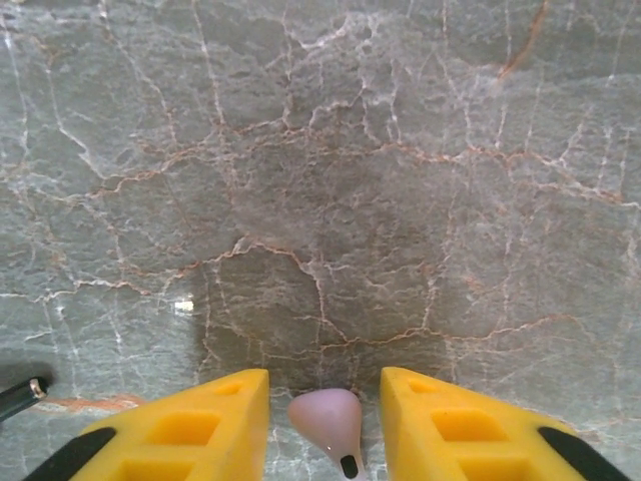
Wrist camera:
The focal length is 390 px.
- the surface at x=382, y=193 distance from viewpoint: 8 cm.
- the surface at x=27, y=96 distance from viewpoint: 7 cm.
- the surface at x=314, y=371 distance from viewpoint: 9 cm.
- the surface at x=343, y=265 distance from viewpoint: 8 cm.
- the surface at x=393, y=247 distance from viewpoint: 8 cm.
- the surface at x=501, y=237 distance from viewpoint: 8 cm.
